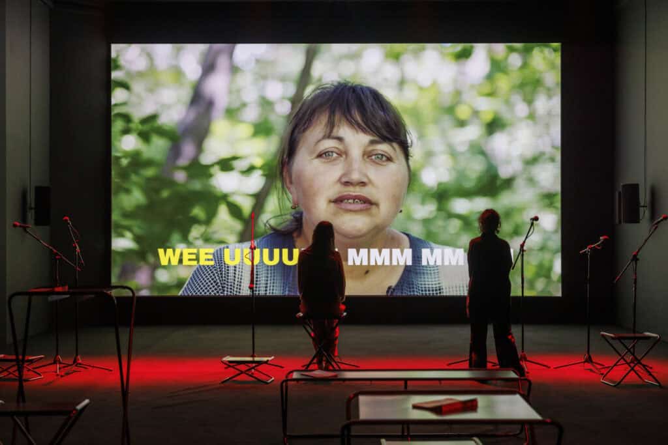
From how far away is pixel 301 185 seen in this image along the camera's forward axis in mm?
10469

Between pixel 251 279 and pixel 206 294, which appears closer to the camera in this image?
pixel 251 279

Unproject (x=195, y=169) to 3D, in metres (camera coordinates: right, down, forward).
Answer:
(-1.97, -0.76, 10.59)

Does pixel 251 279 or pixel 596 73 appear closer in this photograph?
pixel 251 279

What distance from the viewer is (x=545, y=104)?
34.9ft

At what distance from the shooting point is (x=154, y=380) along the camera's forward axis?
21.9ft

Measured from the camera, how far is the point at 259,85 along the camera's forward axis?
10633mm

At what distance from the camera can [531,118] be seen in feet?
34.9

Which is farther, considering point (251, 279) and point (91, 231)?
point (91, 231)

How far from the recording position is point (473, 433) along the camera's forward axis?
15.7 ft

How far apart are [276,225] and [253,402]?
16.3ft

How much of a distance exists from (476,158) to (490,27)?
195 cm

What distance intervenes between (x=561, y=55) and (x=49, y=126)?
7.34 meters

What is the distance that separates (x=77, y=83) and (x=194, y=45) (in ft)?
5.68

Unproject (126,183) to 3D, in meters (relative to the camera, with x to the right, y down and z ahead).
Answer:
(-2.95, -0.56, 10.62)

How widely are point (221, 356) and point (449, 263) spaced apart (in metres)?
3.85

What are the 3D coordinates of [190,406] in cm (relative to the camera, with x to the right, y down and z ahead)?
(-108, 139, 566)

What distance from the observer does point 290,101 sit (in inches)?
417

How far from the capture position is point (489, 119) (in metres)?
10.6

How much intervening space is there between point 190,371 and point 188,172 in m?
4.16

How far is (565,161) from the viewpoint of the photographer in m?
10.8
